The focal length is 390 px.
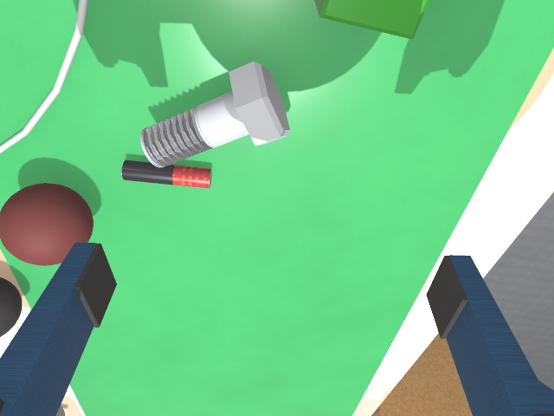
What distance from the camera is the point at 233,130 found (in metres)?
0.16

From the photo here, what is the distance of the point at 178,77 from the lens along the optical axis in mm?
173

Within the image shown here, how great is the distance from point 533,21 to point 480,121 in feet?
0.15

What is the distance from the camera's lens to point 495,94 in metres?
0.18

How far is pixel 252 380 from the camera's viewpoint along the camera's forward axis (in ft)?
1.17

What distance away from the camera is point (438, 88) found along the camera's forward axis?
176mm

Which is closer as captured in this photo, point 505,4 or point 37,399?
point 37,399

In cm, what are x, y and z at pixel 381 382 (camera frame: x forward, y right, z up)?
(35.7, 9.6, -16.1)

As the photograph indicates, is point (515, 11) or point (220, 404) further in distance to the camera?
point (220, 404)

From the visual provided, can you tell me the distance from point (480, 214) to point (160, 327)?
0.785 feet

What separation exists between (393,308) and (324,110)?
0.17 metres

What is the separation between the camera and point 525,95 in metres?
0.18

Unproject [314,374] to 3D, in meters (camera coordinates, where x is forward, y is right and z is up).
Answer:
(0.347, 0.034, -0.150)

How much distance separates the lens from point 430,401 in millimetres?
1379

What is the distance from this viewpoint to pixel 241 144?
0.20 meters

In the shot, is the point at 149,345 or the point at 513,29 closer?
the point at 513,29

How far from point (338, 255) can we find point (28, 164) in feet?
0.60
